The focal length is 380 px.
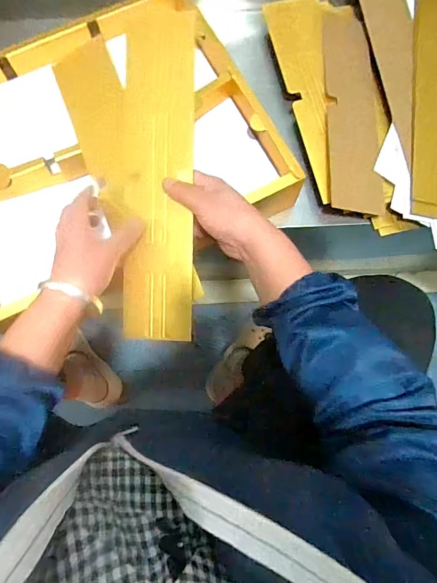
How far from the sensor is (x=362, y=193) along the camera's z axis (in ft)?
1.89

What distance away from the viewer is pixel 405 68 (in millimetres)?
635

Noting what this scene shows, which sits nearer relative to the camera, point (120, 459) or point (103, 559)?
point (103, 559)

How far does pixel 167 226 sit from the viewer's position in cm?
44.5

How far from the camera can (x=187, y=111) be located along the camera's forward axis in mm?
437

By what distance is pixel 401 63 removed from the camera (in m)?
0.64

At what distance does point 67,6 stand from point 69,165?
527 millimetres

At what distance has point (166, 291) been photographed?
44.5cm

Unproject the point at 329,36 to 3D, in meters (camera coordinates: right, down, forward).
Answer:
(0.190, -0.435, 0.663)

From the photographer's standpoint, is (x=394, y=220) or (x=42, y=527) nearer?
(x=42, y=527)

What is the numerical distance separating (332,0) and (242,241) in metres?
0.55

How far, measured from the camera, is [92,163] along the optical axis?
0.49 m

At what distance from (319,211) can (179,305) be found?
288mm

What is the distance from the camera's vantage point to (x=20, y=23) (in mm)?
820

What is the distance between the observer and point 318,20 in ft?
2.19

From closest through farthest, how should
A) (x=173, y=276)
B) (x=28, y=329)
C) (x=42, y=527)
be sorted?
1. (x=42, y=527)
2. (x=28, y=329)
3. (x=173, y=276)

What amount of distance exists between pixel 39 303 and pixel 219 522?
0.899 ft

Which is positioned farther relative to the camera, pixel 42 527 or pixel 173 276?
pixel 173 276

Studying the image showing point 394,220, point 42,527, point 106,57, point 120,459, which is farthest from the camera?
point 394,220

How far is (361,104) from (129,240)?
1.451 ft

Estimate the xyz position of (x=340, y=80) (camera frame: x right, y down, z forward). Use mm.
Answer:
(200, -345, 633)

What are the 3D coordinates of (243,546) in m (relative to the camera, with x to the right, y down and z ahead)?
(0.010, 0.103, 0.151)

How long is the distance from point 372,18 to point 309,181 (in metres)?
0.35
